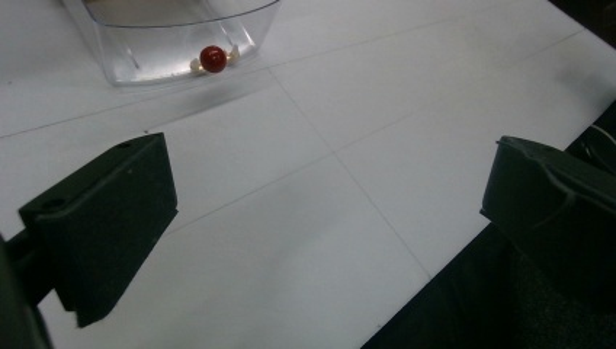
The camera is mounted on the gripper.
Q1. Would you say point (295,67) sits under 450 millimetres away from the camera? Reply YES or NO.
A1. YES

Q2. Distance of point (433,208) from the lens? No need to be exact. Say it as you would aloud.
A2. Two hundred twenty-nine millimetres

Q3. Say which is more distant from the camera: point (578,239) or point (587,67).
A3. Point (587,67)

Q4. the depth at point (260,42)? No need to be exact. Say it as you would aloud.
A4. Two hundred fifty-four millimetres

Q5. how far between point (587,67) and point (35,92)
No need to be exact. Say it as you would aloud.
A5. Six hundred sixteen millimetres

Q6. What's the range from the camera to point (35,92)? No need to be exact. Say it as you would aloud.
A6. One hundred ninety millimetres

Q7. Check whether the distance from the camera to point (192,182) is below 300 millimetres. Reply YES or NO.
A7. YES

